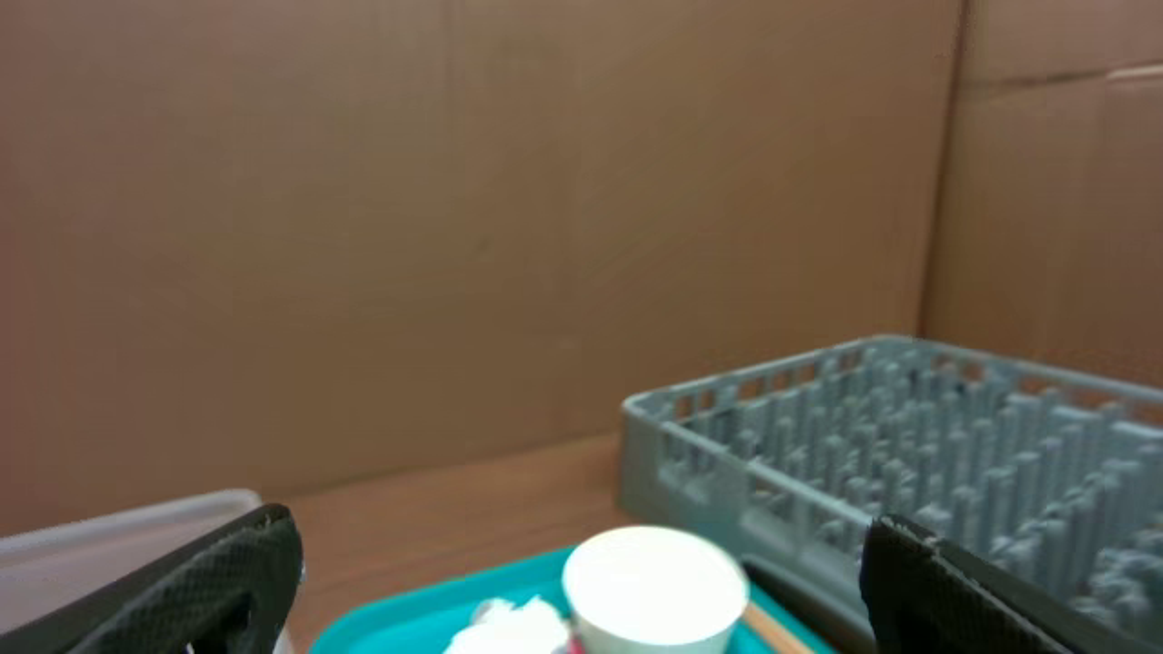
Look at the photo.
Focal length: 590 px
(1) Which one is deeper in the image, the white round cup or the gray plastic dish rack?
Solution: gray plastic dish rack
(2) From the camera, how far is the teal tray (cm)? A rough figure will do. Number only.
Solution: 41
